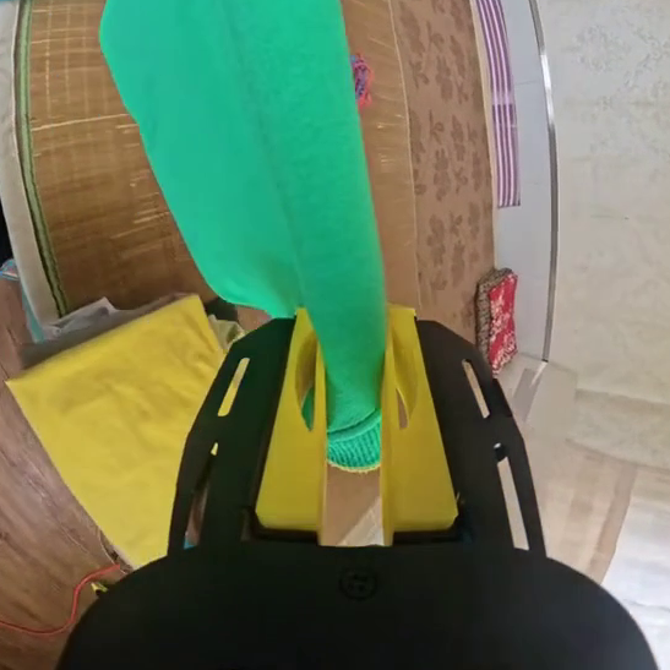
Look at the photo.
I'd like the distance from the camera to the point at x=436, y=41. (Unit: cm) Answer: That's 96.6 centimeters.
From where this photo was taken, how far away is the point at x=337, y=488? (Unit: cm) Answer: 91.6 centimeters from the camera.
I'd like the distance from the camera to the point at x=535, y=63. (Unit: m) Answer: 1.164 meters from the camera.
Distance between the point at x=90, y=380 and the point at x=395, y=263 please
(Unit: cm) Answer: About 83.7 centimeters.
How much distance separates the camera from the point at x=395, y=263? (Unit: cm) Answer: 96.7 centimeters, roughly.
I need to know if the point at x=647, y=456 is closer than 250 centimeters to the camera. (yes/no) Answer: yes
